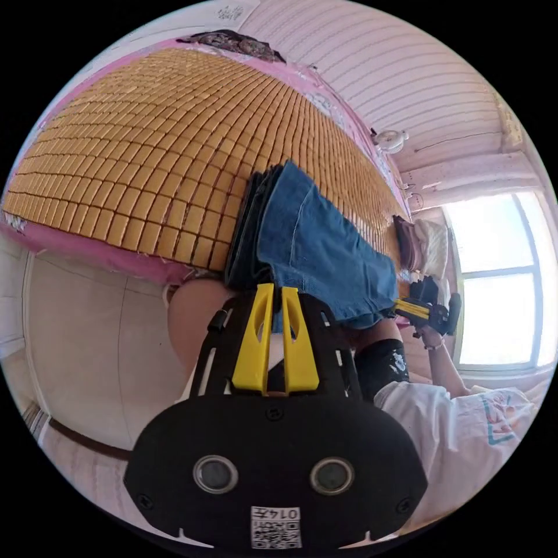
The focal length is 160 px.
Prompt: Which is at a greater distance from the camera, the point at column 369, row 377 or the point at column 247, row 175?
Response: The point at column 369, row 377

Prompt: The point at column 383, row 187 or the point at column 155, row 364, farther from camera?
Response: The point at column 383, row 187

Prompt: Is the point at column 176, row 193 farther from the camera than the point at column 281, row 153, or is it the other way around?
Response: The point at column 281, row 153

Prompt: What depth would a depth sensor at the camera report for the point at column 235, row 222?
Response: About 21.0 centimetres

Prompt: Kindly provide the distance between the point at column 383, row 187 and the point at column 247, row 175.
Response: About 83.7 centimetres

